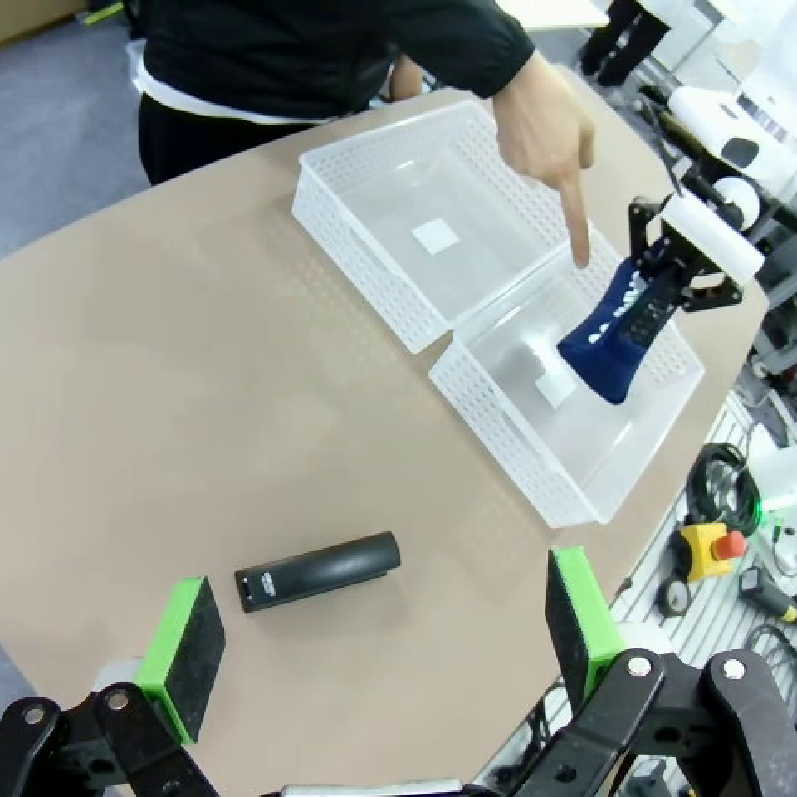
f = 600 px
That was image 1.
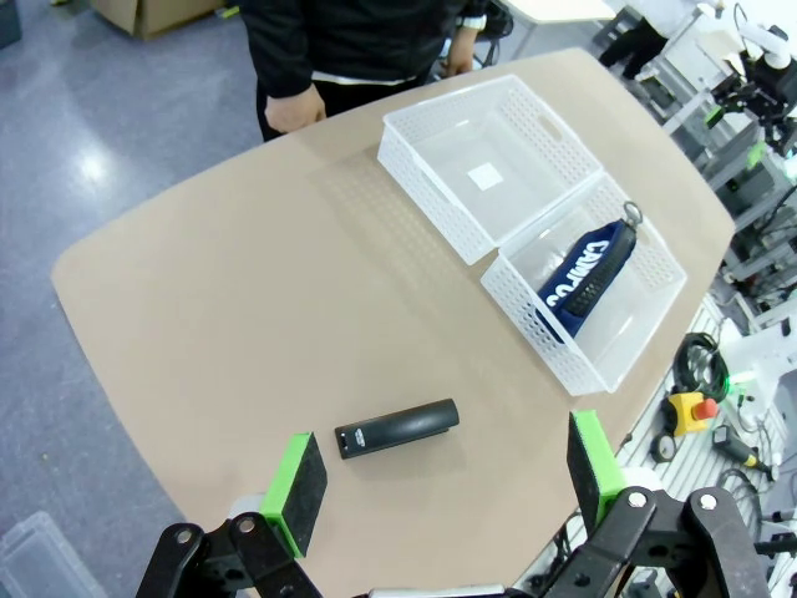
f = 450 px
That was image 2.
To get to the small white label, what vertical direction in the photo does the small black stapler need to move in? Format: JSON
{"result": "up"}
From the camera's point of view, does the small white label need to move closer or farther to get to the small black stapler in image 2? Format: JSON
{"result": "closer"}
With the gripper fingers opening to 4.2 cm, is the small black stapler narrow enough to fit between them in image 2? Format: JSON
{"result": true}
